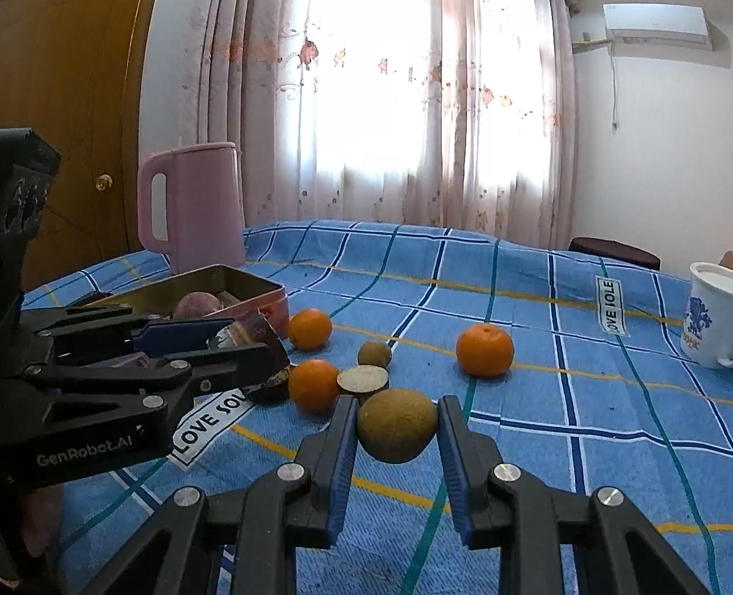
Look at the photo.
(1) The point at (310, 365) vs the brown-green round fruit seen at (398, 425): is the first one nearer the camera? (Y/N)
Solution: N
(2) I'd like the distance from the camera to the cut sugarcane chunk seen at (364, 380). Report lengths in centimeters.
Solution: 21.2 cm
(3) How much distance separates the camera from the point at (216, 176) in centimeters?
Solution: 50.1 cm
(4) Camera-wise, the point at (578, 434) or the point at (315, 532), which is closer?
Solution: the point at (315, 532)
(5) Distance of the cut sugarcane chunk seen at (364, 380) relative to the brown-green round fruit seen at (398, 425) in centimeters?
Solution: 10.8 cm
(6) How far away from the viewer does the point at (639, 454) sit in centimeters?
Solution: 15.1 cm
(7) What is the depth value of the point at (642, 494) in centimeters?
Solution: 12.3 cm
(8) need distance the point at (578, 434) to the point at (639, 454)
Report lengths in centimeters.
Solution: 4.7 cm
